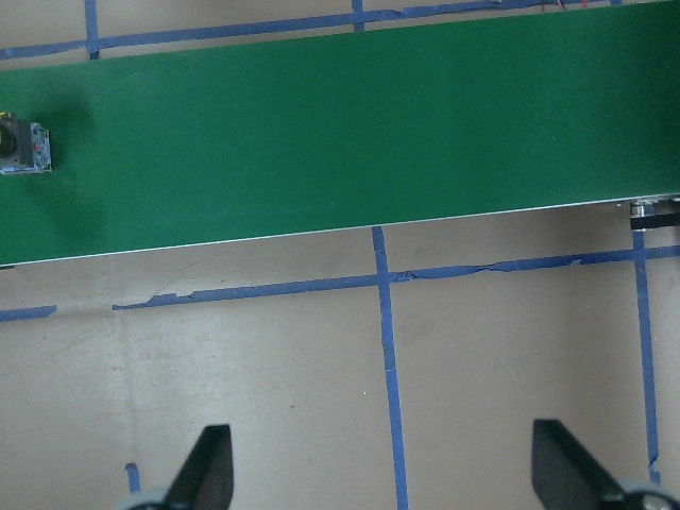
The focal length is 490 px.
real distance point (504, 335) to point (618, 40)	10.2 inches
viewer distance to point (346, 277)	17.9 inches
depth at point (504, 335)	18.0 inches
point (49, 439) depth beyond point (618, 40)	3.1 inches
